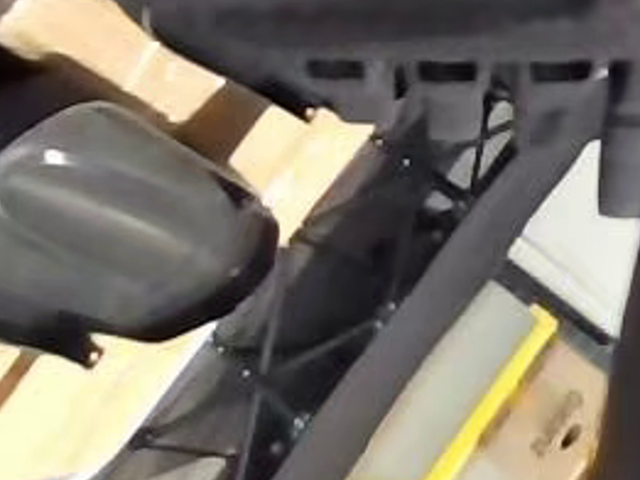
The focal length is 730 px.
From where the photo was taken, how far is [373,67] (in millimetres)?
95

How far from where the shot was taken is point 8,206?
0.406 metres

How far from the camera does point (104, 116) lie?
1.330 feet

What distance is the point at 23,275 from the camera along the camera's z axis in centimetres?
44.6

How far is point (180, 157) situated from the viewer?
46.7 cm

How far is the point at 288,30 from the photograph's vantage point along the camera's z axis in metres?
0.066

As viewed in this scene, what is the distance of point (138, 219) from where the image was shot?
471 mm

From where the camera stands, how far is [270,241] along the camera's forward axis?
1.856 feet
